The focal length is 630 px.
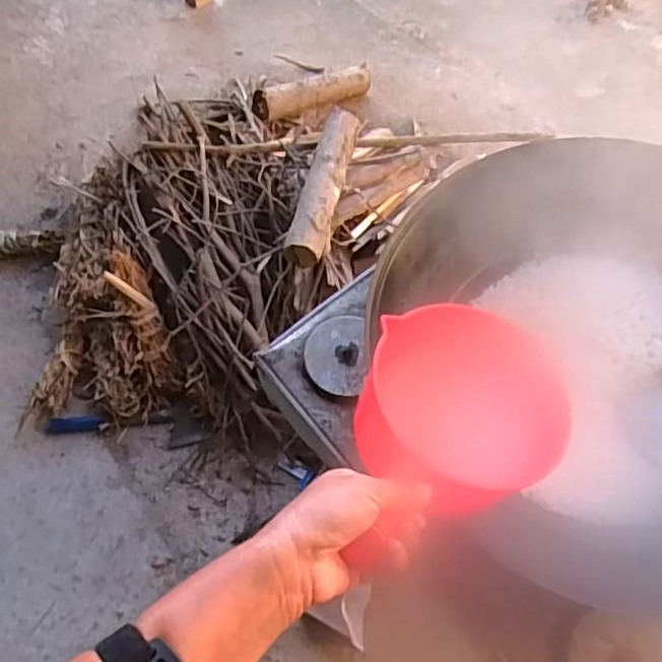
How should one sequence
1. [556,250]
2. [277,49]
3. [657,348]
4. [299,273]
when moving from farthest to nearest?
[277,49], [299,273], [657,348], [556,250]

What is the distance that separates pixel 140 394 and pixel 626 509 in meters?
1.052

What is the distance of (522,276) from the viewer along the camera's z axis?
2.597 feet

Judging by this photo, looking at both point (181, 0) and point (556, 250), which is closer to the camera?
point (556, 250)

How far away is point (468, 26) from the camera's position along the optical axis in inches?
84.35

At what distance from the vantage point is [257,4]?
2230mm

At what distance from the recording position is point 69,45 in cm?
215.6

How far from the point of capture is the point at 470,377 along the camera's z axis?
1.733 ft

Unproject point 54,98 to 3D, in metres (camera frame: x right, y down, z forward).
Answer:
(-0.877, -0.735, 2.008)

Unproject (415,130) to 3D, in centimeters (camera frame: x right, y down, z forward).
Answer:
(24.3, -57.5, 181.8)

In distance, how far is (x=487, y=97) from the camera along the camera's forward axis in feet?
6.447

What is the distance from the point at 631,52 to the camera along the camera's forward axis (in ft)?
6.653

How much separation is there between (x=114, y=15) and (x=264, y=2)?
21.08 inches

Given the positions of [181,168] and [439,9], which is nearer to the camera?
[181,168]

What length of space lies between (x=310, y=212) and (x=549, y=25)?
56.66 inches

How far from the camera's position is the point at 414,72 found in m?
2.017

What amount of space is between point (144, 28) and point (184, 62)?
0.791ft

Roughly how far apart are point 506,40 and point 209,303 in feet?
4.797

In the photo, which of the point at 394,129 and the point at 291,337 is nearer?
the point at 291,337

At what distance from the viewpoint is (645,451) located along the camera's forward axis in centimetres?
68.8

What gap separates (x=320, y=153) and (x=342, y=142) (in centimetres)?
5.5

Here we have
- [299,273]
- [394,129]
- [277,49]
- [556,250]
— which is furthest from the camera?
[277,49]

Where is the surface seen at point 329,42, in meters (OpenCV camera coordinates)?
(-0.005, -0.951, 2.087)
